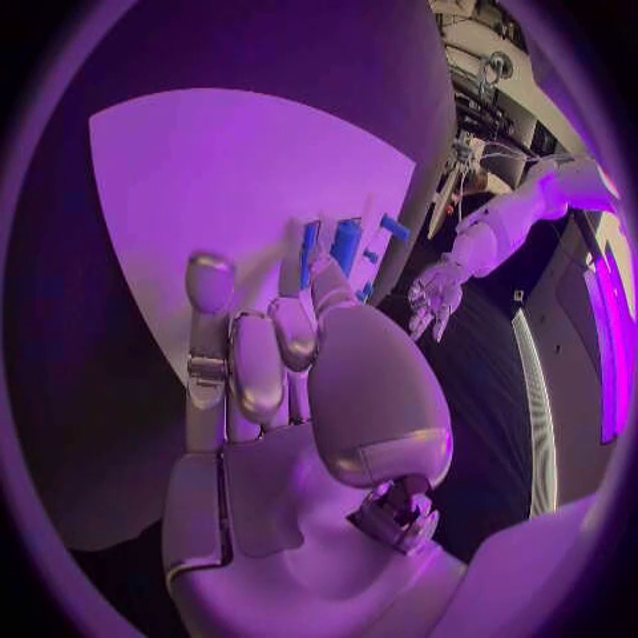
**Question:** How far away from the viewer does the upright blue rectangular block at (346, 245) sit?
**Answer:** That's 15.9 centimetres.

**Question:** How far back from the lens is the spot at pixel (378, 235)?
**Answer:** That's 26.6 centimetres.

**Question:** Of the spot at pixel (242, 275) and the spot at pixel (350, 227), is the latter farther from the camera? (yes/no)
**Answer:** Yes

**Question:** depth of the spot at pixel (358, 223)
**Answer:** It's about 16.6 centimetres away.

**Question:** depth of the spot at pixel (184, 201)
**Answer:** It's roughly 6.8 centimetres from the lens.

